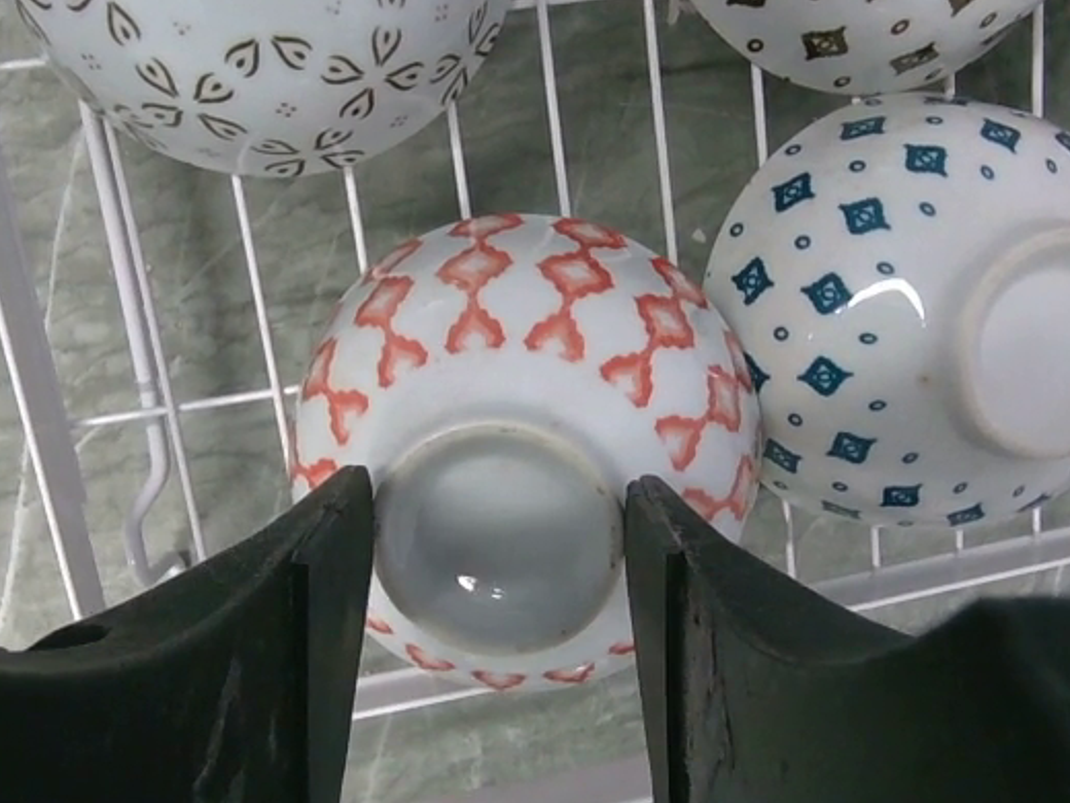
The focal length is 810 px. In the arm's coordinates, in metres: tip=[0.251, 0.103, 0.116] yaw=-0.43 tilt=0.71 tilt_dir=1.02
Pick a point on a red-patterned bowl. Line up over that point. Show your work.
Red-patterned bowl: at (521, 348)
Where the gripper would land: (519, 485)
Error right in the image ≈ 0.001 m
Error up in the image ≈ 0.024 m
Image right, in the arm's axes = (cos(yaw), sin(yaw)) = (cos(-0.43), sin(-0.43)) = (0.909, -0.417)
Image up, in the arm's axes = (-sin(yaw), cos(yaw)) = (0.417, 0.909)
Move = error right × image right + error up × image up = 0.001 × (0.909, -0.417) + 0.024 × (0.417, 0.909) = (0.011, 0.021) m
Goal = tip + move = (0.251, 0.103) + (0.011, 0.021) = (0.262, 0.124) m
Length of the move = √(0.011² + 0.021²) = 0.024 m
Lined up before the move (within 0.02 m)? 0.024 ≥ 0.02, so no
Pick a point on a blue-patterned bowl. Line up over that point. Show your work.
Blue-patterned bowl: at (892, 297)
Where the gripper would land: (519, 485)
Error right in the image ≈ 0.082 m
Error up in the image ≈ 0.033 m
Image right, in the arm's axes = (cos(yaw), sin(yaw)) = (cos(-0.43), sin(-0.43)) = (0.909, -0.417)
Image up, in the arm's axes = (-sin(yaw), cos(yaw)) = (0.417, 0.909)
Move = error right × image right + error up × image up = 0.082 × (0.909, -0.417) + 0.033 × (0.417, 0.909) = (0.088, -0.004) m
Goal = tip + move = (0.251, 0.103) + (0.088, -0.004) = (0.339, 0.099) m
Length of the move = √(0.088² + (-0.004)²) = 0.088 m
Lined up before the move (within 0.02 m)? 0.088 ≥ 0.02, so no
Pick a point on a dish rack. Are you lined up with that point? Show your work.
Dish rack: at (126, 297)
Where the gripper would land: (519, 485)
Error right in the image ≈ -0.095 m
Error up in the image ≈ 0.030 m
Image right, in the arm's axes = (cos(yaw), sin(yaw)) = (cos(-0.43), sin(-0.43)) = (0.909, -0.417)
Image up, in the arm's axes = (-sin(yaw), cos(yaw)) = (0.417, 0.909)
Move = error right × image right + error up × image up = -0.095 × (0.909, -0.417) + 0.030 × (0.417, 0.909) = (-0.074, 0.067) m
Goal = tip + move = (0.251, 0.103) + (-0.074, 0.067) = (0.177, 0.170) m
Length of the move = √((-0.074)² + 0.067²) = 0.100 m
Lined up (within 0.02 m)? 0.100 ≥ 0.02, so no
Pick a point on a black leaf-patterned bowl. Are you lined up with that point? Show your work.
Black leaf-patterned bowl: at (254, 29)
Where the gripper would land: (519, 485)
Error right in the image ≈ -0.048 m
Error up in the image ≈ 0.083 m
Image right, in the arm's axes = (cos(yaw), sin(yaw)) = (cos(-0.43), sin(-0.43)) = (0.909, -0.417)
Image up, in the arm's axes = (-sin(yaw), cos(yaw)) = (0.417, 0.909)
Move = error right × image right + error up × image up = -0.048 × (0.909, -0.417) + 0.083 × (0.417, 0.909) = (-0.009, 0.095) m
Goal = tip + move = (0.251, 0.103) + (-0.009, 0.095) = (0.242, 0.198) m
Length of the move = √((-0.009)² + 0.095²) = 0.095 m
Lined up (within 0.02 m)? 0.095 ≥ 0.02, so no
